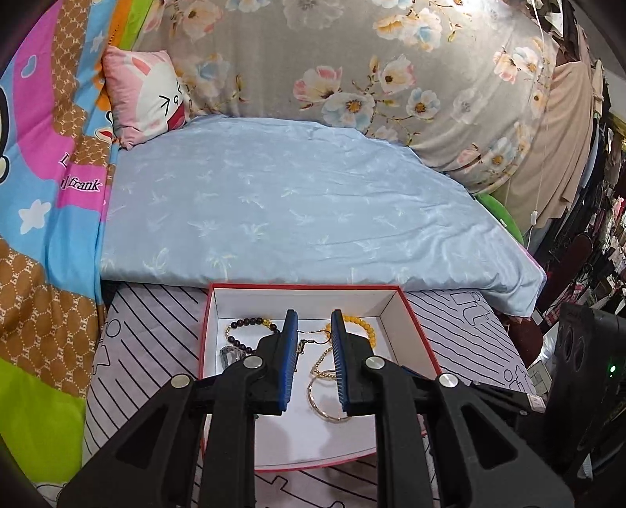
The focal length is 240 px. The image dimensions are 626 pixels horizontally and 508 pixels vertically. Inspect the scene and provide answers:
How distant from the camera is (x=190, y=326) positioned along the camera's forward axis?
9.87 inches

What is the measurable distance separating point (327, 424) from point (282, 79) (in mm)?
1013

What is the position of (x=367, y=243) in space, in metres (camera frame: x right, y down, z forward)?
(0.092, -0.019, 0.400)

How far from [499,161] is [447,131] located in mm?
320

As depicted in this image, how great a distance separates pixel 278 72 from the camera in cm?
71.8

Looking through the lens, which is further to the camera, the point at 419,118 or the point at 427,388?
the point at 419,118

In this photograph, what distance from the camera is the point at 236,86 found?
0.730m

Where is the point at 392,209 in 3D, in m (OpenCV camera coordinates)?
(0.185, -0.103, 0.536)

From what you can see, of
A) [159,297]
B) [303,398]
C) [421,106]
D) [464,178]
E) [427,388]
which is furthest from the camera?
[464,178]

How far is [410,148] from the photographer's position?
1.012 metres

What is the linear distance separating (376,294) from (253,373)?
245 mm

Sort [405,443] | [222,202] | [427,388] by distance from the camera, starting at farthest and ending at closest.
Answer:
[222,202] → [427,388] → [405,443]

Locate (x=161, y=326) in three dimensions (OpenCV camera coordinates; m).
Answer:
(-0.181, 0.087, 0.237)

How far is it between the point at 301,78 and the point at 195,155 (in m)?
0.549

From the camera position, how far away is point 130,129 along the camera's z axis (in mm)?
471

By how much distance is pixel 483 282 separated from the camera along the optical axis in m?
0.429

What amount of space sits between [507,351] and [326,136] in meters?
0.892

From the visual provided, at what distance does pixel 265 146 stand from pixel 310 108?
363mm

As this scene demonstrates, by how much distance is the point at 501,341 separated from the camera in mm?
333

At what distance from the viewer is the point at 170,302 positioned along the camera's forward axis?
0.867 feet

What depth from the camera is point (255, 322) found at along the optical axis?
27.8cm

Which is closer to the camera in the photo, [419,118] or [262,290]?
[262,290]
